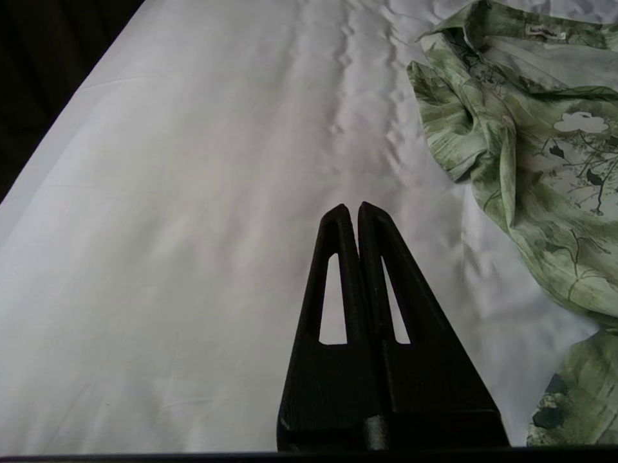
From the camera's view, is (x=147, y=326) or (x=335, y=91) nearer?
(x=147, y=326)

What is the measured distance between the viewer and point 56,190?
14.03 inches

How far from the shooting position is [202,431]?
0.255 meters

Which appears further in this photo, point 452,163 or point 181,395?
point 452,163

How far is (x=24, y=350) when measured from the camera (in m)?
0.276

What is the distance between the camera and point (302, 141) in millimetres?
422

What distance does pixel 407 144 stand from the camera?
433 mm

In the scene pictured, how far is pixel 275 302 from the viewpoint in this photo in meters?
0.309

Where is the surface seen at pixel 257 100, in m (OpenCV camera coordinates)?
(-0.056, -0.143, 0.461)

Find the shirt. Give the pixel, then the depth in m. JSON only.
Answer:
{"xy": [580, 160], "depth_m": 0.428}

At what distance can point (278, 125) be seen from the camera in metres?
0.436

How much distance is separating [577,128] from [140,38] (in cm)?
53.5

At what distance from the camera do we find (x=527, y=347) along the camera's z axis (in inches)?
11.81

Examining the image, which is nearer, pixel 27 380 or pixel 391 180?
pixel 27 380

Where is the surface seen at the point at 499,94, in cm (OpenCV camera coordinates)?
(23.1, -16.7, 50.4)

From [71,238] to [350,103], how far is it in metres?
0.310

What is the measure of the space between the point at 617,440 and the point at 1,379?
395 mm

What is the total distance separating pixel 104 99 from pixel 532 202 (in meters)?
0.437
